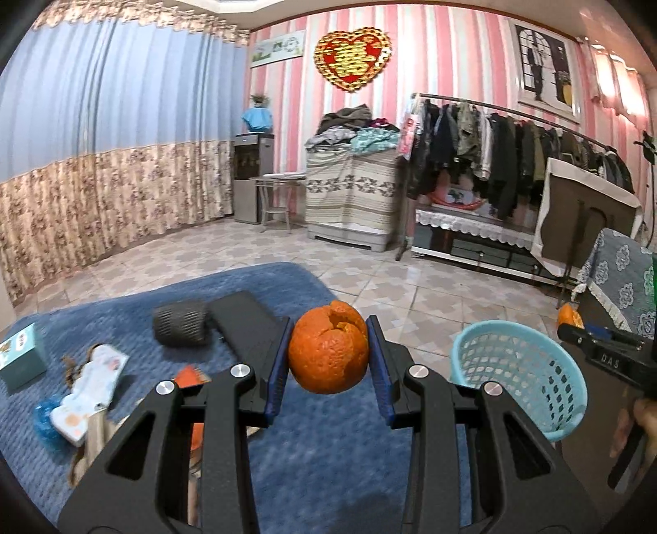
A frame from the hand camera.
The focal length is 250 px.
[request] Is the dark roll less than 700 mm out from the lens? True or false?
[reply] true
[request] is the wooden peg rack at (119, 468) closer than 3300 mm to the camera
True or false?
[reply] no wooden peg rack in this image
[request] Find the distance between the blue blanket at (329, 460) and the camera.
[reply] 176 mm
